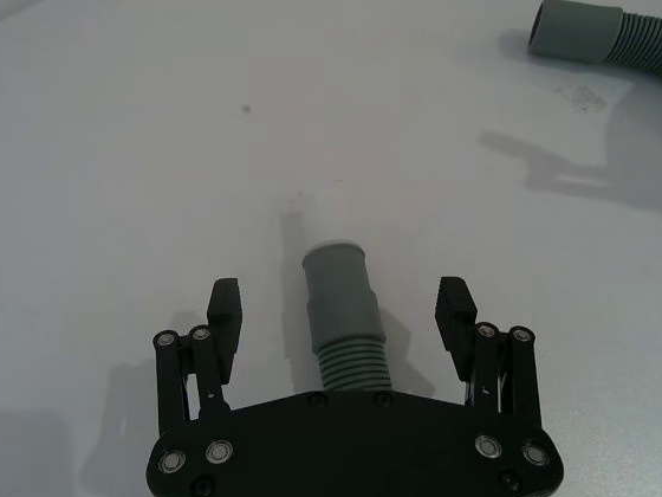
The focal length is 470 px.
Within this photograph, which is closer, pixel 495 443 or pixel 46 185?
pixel 495 443

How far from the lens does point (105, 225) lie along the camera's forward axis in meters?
0.217

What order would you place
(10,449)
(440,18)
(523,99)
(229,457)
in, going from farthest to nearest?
(440,18) > (523,99) > (10,449) > (229,457)

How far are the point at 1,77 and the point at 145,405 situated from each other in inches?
8.75

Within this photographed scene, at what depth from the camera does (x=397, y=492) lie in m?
0.096

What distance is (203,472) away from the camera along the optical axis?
9.7cm

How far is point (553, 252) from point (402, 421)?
5.39 inches

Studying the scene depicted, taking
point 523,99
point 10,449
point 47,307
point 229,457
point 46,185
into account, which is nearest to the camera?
point 229,457

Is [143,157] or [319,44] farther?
[319,44]

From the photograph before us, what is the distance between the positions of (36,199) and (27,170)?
20 millimetres

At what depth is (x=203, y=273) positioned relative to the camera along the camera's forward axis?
0.674ft

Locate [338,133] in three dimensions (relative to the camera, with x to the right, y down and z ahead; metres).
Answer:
(0.004, -0.061, 0.246)

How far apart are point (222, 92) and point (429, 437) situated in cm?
21.8

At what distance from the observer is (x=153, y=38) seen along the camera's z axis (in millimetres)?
284

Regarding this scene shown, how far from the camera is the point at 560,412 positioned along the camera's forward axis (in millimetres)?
177

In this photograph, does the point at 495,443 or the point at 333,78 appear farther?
the point at 333,78

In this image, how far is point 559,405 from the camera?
17.8 cm

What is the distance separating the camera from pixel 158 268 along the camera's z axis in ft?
0.678

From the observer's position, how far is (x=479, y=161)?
23.7cm

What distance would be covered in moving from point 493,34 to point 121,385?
0.923 feet

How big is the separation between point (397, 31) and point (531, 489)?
0.267 m

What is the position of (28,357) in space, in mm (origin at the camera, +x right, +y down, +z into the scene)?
(-122, 44, 185)

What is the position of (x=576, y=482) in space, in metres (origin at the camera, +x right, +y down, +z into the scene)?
(0.086, 0.082, 0.165)
